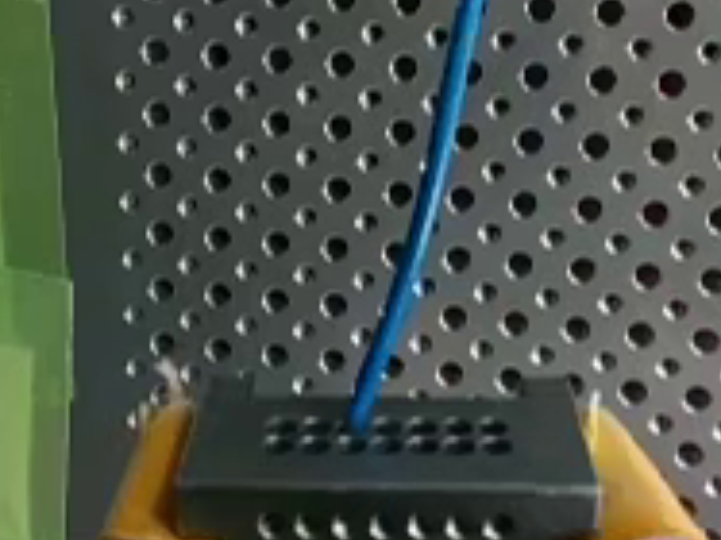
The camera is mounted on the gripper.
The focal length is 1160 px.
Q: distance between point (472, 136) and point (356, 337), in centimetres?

7.8 centimetres

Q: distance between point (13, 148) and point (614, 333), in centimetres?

20.7 centimetres

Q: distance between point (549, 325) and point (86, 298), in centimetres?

15.8 centimetres

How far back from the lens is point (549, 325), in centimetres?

37.5 centimetres

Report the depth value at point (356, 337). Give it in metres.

0.389 metres

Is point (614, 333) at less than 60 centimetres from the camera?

Yep

